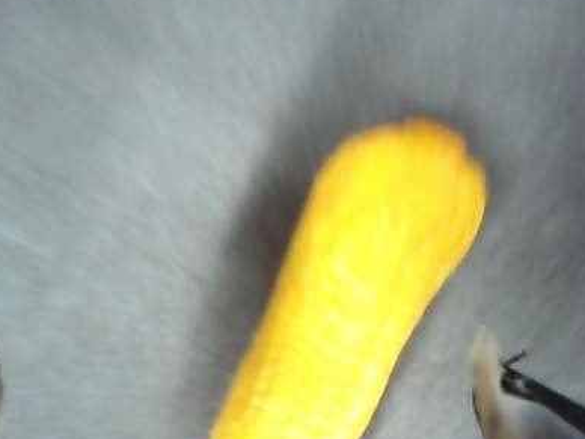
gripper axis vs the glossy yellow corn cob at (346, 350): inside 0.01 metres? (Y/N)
N.
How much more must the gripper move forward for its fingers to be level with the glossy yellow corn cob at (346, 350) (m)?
0.017 metres.
